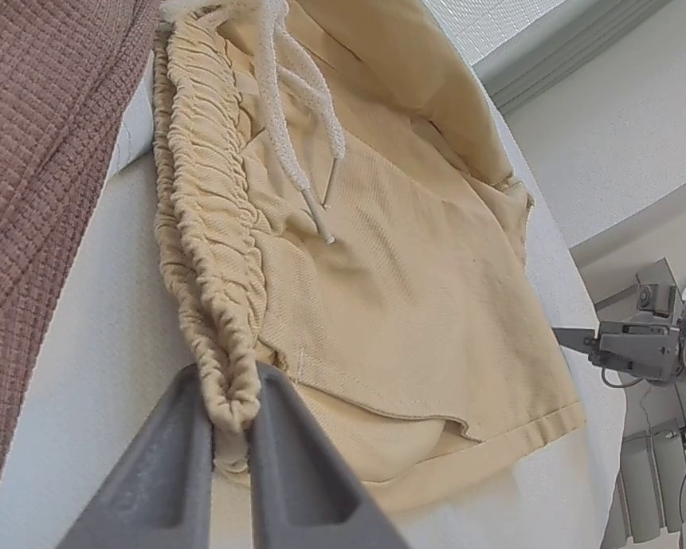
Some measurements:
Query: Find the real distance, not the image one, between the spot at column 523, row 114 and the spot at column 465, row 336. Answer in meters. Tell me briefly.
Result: approx 2.241 m
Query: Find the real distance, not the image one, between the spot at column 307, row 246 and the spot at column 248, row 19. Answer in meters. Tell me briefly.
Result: approx 0.089 m
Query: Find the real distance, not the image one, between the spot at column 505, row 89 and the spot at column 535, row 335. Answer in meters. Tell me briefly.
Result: approx 2.007 m
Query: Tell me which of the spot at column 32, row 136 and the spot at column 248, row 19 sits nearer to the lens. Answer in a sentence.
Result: The spot at column 32, row 136 is closest.
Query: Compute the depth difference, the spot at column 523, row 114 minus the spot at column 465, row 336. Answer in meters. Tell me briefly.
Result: About 1.872 m further away.
